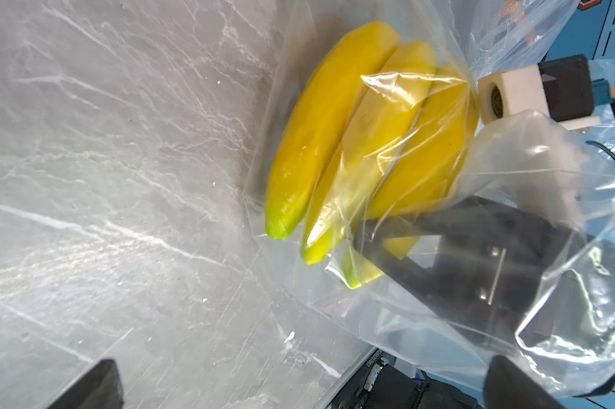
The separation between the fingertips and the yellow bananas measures twelve centimetres.
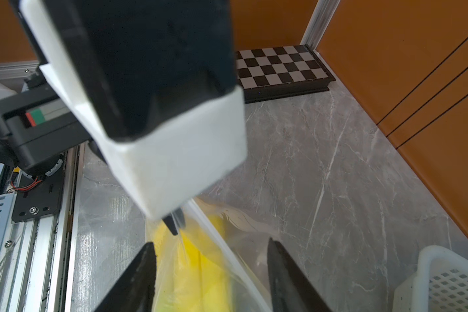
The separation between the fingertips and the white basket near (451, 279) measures forty-three centimetres.
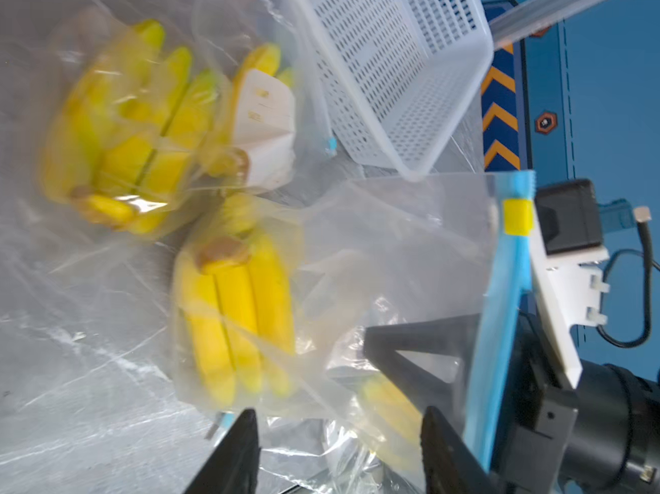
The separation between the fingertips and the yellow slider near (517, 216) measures ten centimetres.
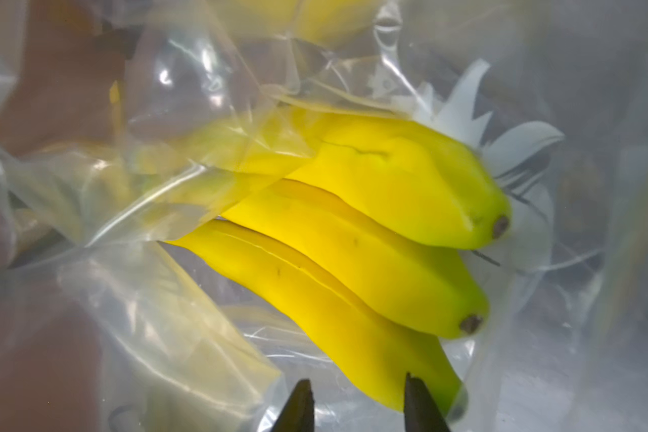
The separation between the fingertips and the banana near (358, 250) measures five centimetres.
